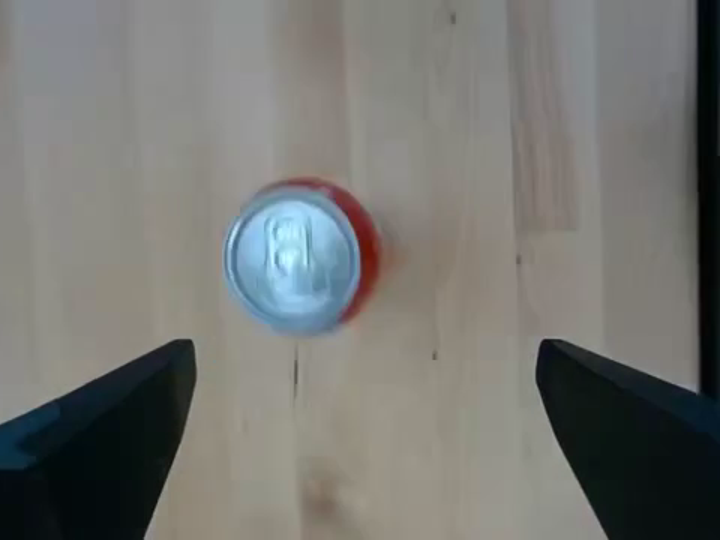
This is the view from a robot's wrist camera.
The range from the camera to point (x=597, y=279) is 29.2 cm.
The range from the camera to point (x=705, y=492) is 6.9 cm.
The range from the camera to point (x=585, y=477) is 9.2 cm.
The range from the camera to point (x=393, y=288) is 30.3 cm.
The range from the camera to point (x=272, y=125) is 30.3 cm.
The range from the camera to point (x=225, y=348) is 31.7 cm.
